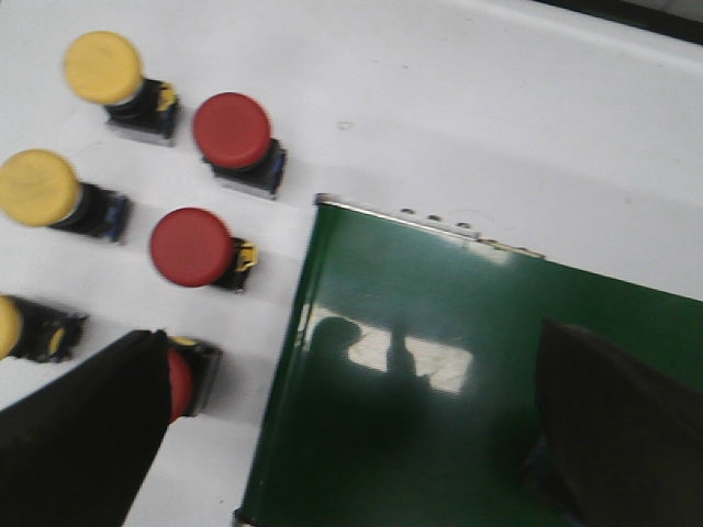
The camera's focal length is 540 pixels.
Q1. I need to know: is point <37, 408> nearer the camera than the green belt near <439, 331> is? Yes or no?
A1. Yes.

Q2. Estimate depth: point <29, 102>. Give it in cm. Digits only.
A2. 33.5

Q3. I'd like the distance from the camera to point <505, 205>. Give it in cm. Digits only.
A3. 33.4

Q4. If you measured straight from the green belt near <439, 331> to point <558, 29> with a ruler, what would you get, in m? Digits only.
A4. 0.231

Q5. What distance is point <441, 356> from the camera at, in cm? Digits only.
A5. 25.0

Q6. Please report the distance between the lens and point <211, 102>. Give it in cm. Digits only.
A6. 26.1

